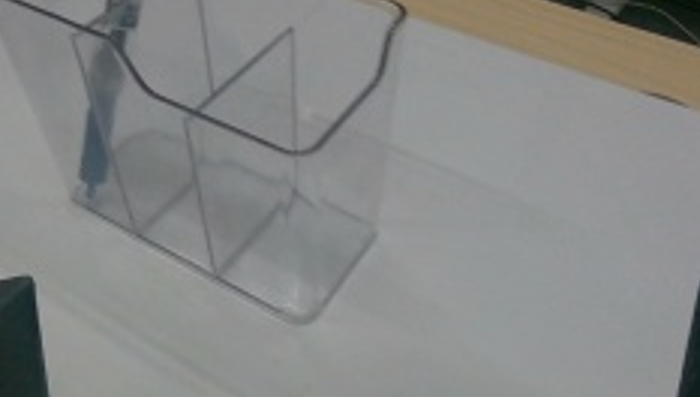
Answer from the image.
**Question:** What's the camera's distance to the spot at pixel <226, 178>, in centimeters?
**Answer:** about 20.0 cm

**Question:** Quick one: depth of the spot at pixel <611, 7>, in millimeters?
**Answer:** about 1637 mm

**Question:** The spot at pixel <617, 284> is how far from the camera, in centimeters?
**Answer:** about 26.3 cm

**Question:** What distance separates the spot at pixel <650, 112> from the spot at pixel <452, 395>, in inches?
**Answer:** about 7.5 in

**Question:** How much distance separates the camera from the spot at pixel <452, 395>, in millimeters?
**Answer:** about 226 mm

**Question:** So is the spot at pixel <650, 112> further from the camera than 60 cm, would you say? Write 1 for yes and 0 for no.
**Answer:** 0

